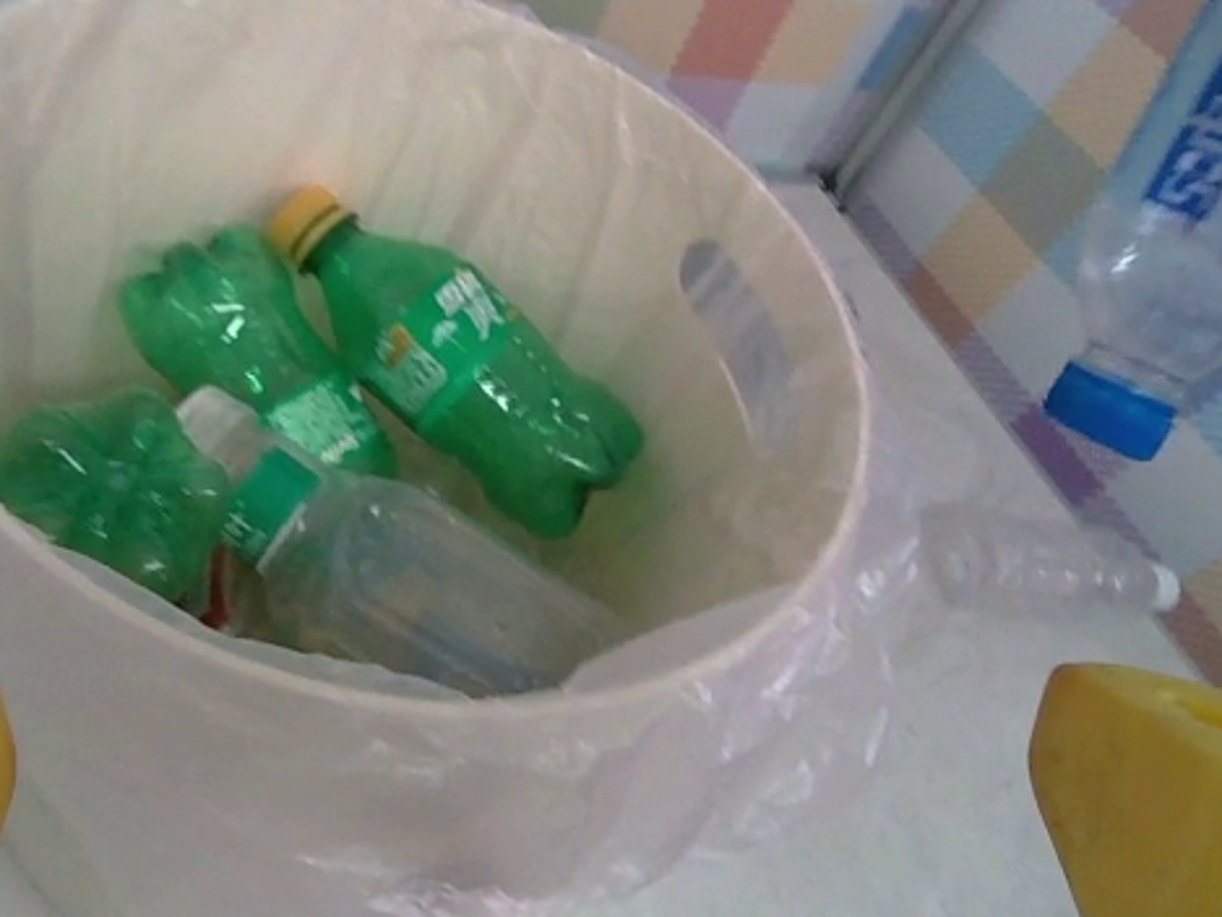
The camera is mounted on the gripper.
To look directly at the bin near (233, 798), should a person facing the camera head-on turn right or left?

Right.

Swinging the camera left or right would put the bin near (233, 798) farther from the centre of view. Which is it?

Right.

